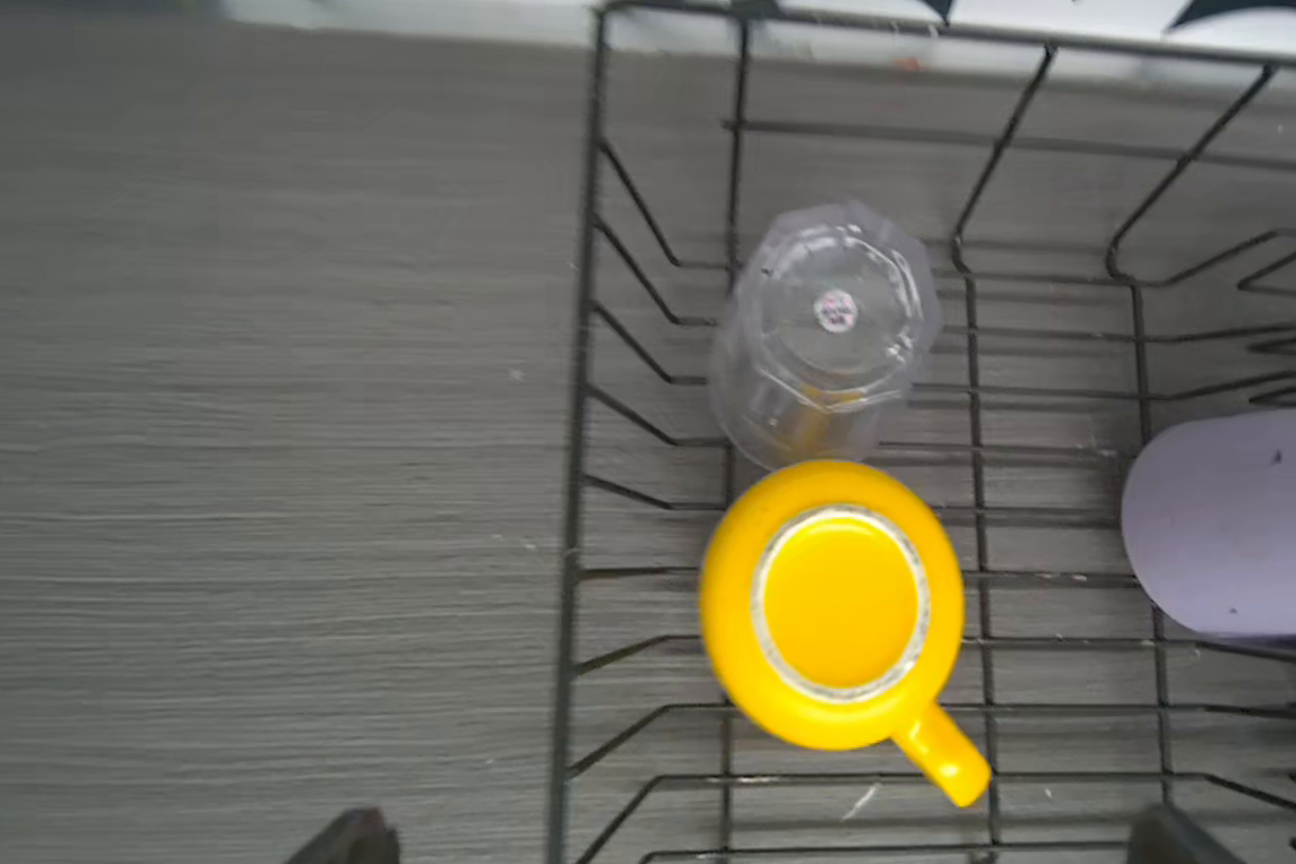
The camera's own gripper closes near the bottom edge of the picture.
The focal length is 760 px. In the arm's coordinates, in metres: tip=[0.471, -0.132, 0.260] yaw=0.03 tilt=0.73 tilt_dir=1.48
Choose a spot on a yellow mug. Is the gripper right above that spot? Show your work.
Yellow mug: at (834, 592)
Going straight down, the gripper lands at: (692, 703)
Gap right in the picture: about 0.035 m
Gap up in the picture: about 0.036 m
Picture right, in the arm's axes = (cos(yaw), sin(yaw)) = (cos(0.03), sin(0.03)) = (1.000, 0.030)
Picture up, in the arm's axes = (-sin(yaw), cos(yaw)) = (-0.030, 1.000)
Move = gap right * picture right + gap up * picture up = 0.035 * (1.000, 0.030) + 0.036 * (-0.030, 1.000) = (0.034, 0.037) m
Target = tip + move = (0.471, -0.132) + (0.034, 0.037) = (0.505, -0.095) m
Length of the move = sqrt(0.034^2 + 0.037^2) = 0.050 m
Lined up (within 0.02 m)? 0.050 >= 0.02, so no
